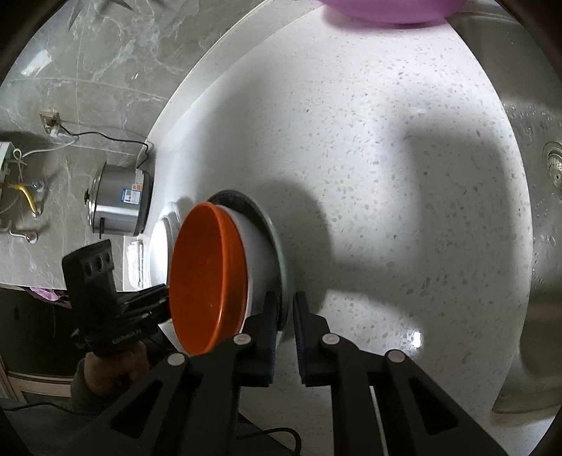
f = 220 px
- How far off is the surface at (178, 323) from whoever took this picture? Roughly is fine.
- The depth is 16 centimeters.
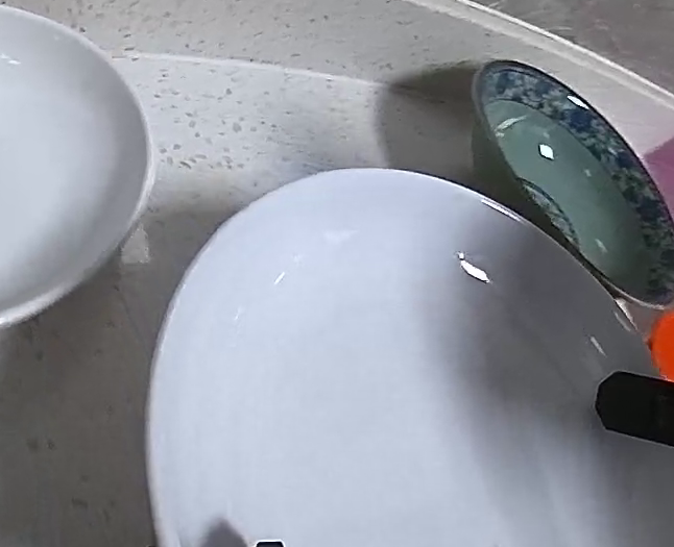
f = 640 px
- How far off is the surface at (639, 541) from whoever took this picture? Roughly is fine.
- The depth is 18 centimeters.
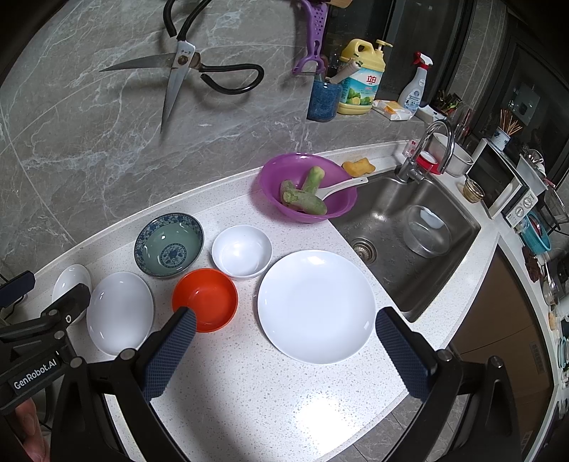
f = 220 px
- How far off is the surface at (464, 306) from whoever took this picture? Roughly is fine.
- The depth is 41 centimeters.
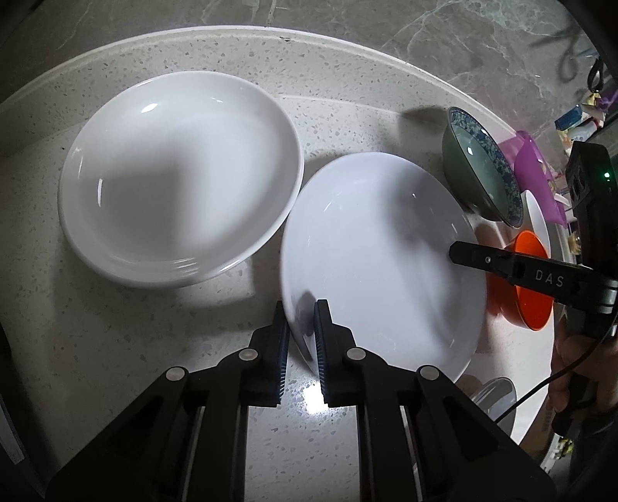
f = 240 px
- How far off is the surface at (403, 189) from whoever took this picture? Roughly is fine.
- The depth is 18 centimeters.
